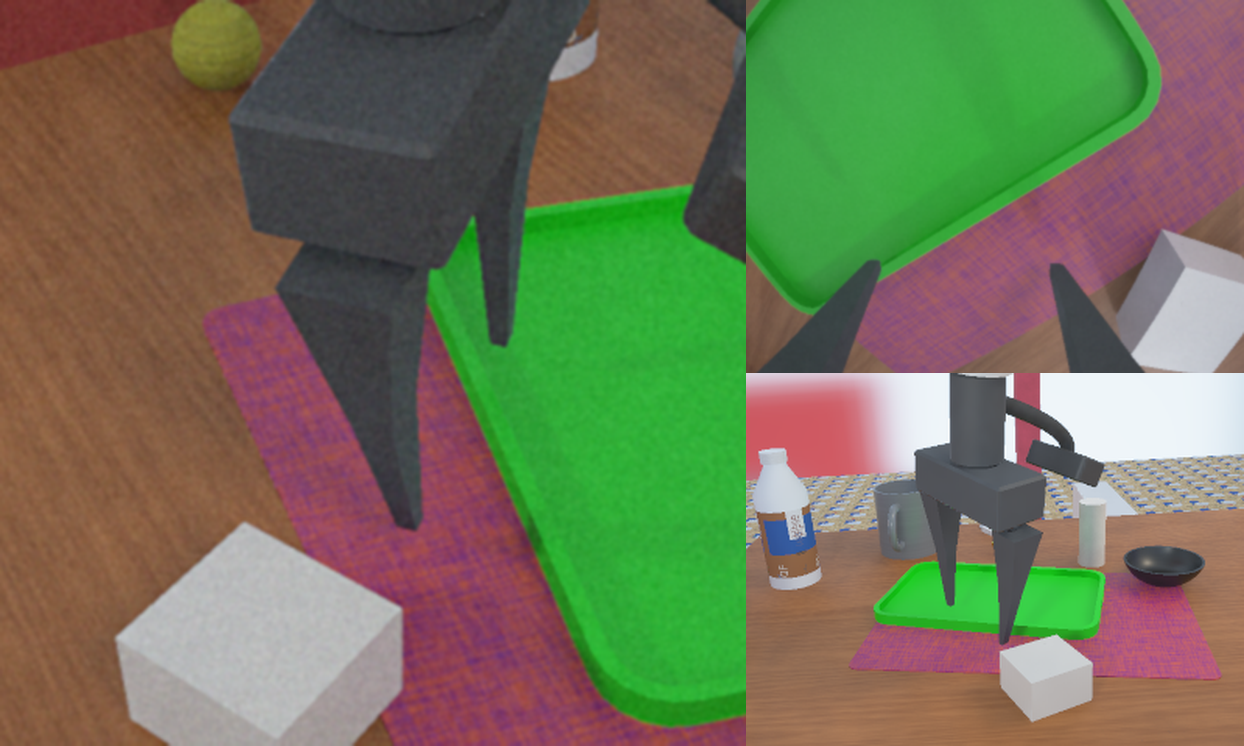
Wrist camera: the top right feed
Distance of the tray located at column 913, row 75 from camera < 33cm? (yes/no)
yes

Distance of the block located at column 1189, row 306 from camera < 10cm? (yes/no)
no

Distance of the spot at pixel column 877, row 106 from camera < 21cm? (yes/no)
yes

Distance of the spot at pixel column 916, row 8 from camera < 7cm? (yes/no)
no

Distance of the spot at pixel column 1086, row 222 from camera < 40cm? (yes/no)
yes

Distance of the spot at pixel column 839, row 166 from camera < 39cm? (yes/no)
yes

